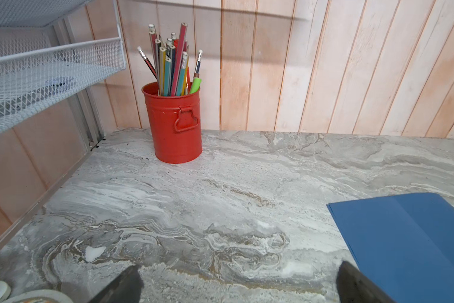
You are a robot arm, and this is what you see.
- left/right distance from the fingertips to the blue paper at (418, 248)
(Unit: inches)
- Probably 8.7 in to the right.
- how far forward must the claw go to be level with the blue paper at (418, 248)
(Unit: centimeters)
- 10.7 cm from the fingertips.
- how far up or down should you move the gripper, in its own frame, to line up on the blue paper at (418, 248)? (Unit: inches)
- Go 4.6 in down.
